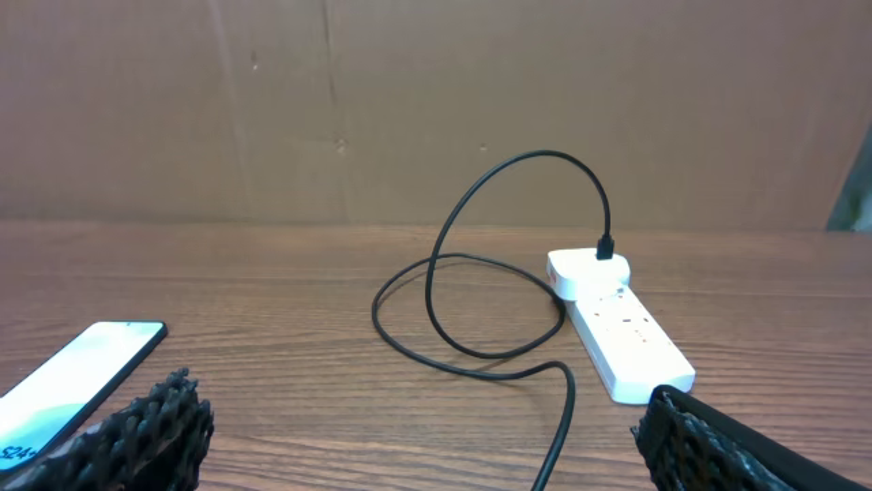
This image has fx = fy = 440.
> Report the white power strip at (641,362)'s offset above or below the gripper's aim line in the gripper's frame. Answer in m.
Down 0.153 metres.
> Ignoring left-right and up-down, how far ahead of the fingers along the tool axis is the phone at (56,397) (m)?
Roughly 0.183 metres.
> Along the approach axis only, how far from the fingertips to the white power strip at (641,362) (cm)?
Approximately 20.0 centimetres.
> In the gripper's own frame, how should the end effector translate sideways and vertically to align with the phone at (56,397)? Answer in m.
Left 0.289 metres and down 0.176 metres.
